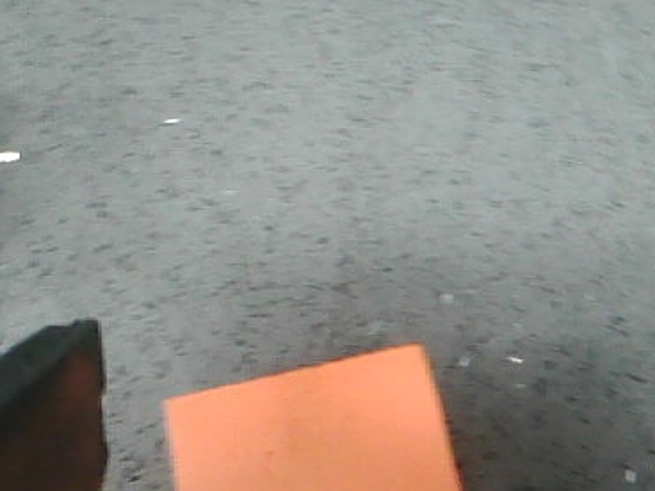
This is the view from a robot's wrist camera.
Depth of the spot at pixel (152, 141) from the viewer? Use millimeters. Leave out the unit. 287
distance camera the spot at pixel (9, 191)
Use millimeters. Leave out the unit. 279
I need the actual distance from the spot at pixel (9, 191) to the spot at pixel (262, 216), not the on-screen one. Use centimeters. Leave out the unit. 7.7
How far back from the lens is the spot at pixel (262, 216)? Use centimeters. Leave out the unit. 27.9
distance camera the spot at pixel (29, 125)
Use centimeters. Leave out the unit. 28.8
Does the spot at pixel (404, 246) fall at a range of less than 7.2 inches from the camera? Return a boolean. False
